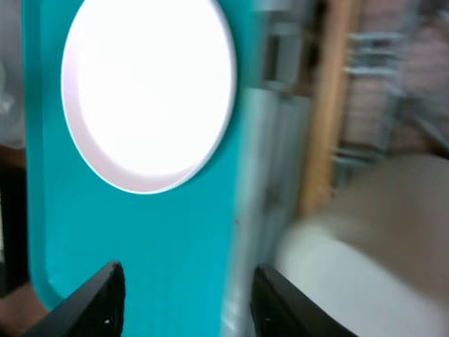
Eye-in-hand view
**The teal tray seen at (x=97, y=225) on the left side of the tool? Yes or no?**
yes

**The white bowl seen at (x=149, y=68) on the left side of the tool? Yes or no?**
yes

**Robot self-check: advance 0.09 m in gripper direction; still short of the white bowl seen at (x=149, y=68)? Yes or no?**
yes

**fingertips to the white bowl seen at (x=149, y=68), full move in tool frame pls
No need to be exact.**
left 0.04 m, up 0.04 m, forward 0.21 m

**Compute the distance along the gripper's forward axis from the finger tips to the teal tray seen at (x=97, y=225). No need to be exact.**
0.21 m

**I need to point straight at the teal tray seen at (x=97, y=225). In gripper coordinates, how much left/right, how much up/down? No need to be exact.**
left 0.10 m, down 0.13 m

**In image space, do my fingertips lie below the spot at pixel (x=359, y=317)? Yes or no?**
no

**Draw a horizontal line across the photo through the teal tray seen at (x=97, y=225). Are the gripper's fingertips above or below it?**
below

